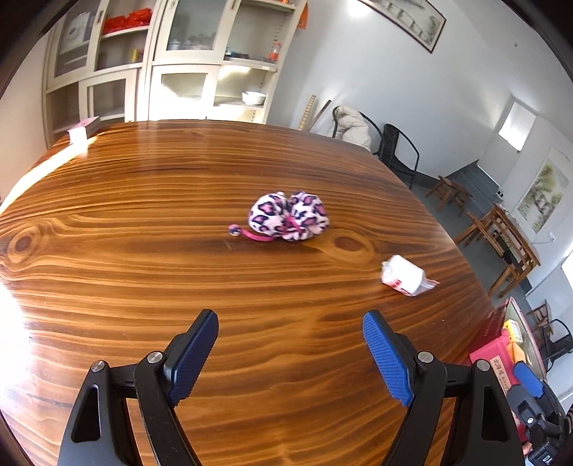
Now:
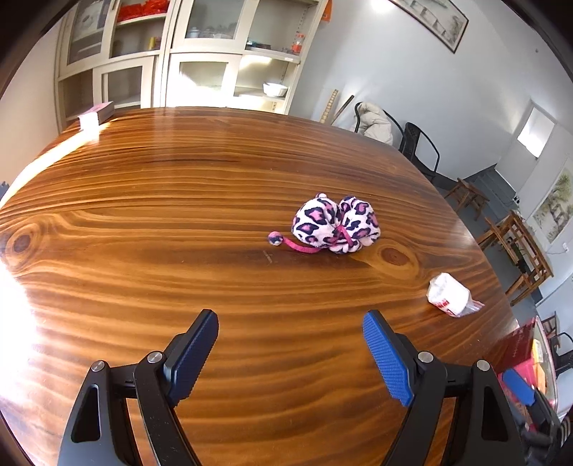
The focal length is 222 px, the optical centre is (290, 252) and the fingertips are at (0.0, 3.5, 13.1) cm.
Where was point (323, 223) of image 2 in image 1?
[272, 214]
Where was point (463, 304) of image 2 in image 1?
[418, 283]
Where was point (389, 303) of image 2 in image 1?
[340, 283]
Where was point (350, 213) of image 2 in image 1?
[298, 205]
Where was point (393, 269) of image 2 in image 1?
[345, 254]
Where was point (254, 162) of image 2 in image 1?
[226, 169]
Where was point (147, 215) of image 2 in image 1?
[131, 216]
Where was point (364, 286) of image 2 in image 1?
[315, 268]
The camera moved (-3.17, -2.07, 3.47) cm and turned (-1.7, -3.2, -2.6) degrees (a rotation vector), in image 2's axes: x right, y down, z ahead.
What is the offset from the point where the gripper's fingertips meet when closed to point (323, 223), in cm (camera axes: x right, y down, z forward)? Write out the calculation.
Match in image 1: (272, 214)
Lens distortion: small
Corrected for the turn = (272, 214) rotated by (1.7, 3.2, 2.6) degrees = (286, 207)
Shift in x = 286 - 323 = -37 px
Pixels from centre = 286 - 290 = -4 px
Depth = (focal length * move right - pixels from centre * move ahead) / shift = (222 * (-3.17) - (-4) * 3.47) / (-37) = (-703.74 - (-13.88)) / (-37) = -689.86 / (-37) = 18.6 cm
Right of the camera = (x - centre x) * depth / focal length = (323 - 290) * 18.6 / 222 = 2.8 cm
Down from the camera = (y - centre y) * depth / focal length = (223 - 252) * 18.6 / 222 = -2.4 cm
From the fingertips = (right, down, depth) - fingertips = (2.8, -2.4, 18.6) - (0.0, 3.5, 13.1) = (2.8, -5.9, 5.5) cm
Would the fingertips close on that exact spot? no
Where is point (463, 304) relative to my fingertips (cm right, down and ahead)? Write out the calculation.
Match in image 1: (418, 283)
Lens distortion: too large to triangulate
Estimated depth ≈ 18.1 cm
Right of the camera ≈ 18.9 cm
Down from the camera ≈ 5.6 cm
From the fingertips = (right, down, depth) - fingertips = (18.9, 5.6, 18.1) - (0.0, 3.5, 13.1) = (18.9, 2.1, 5.0) cm
Would the fingertips close on that exact spot? no
